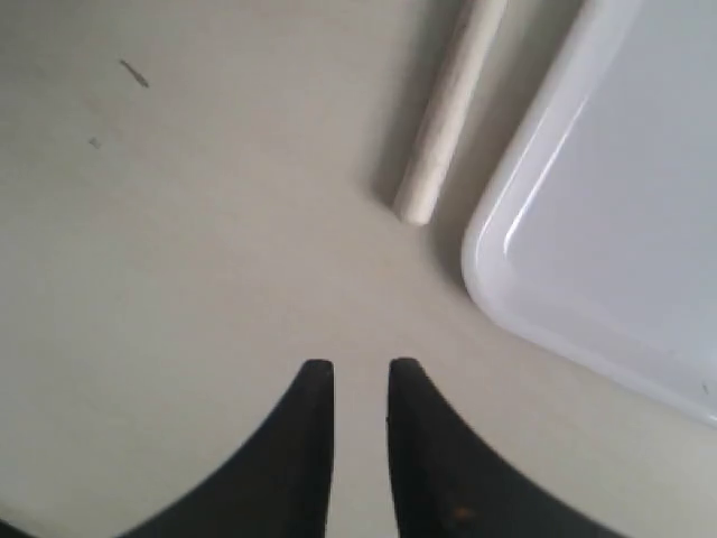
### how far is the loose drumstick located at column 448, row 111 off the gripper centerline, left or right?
Right: 33 millimeters.

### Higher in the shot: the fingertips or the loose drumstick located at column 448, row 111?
The loose drumstick located at column 448, row 111.

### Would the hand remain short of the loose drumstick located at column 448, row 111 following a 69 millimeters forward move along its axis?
Yes.

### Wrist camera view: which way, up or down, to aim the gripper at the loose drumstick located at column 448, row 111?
Up.

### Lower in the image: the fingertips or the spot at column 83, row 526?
The spot at column 83, row 526.

